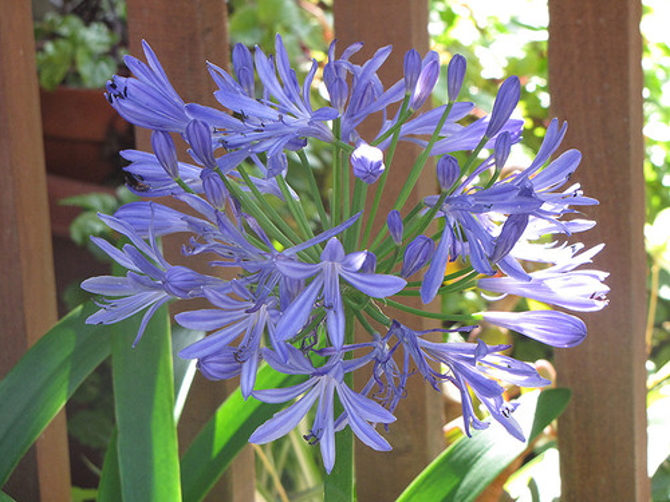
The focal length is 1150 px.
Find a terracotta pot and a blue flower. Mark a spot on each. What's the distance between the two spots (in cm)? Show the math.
Terracotta pot: at (83, 135), depth ≈ 101.0 cm
Blue flower: at (471, 374), depth ≈ 40.7 cm
Gap in the image plane ≈ 30.5 cm
Depth gap = 101.0 - 40.7 = 60.3 cm
Distance = √(gap in the image plane² + depth gap²) = √(30.5² + 60.3²) = 67.6 cm
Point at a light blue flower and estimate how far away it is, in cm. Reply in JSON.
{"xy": [324, 408], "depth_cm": 40.5}
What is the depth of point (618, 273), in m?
0.593
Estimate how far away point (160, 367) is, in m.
0.548
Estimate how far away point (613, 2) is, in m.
0.575
